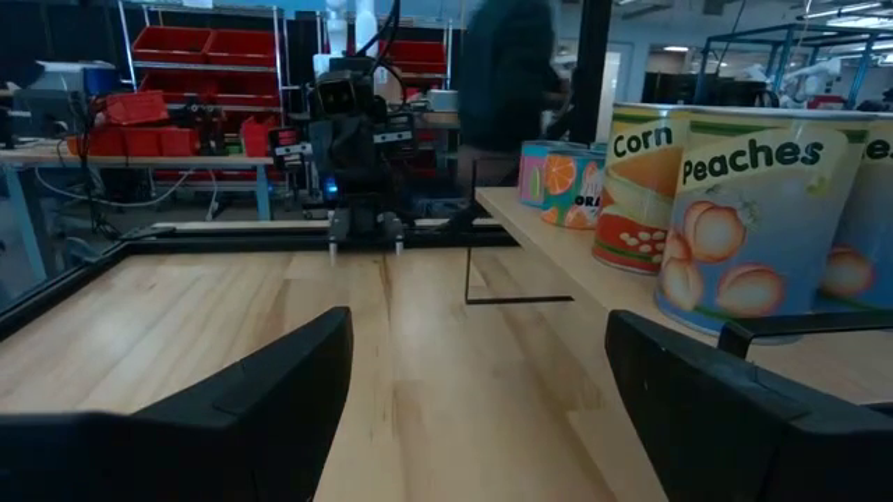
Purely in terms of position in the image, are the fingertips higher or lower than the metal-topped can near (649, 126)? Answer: lower
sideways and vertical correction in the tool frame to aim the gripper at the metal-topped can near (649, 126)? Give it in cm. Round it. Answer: right: 10 cm, up: 4 cm
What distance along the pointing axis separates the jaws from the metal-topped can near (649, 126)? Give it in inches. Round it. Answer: roughly 7 in
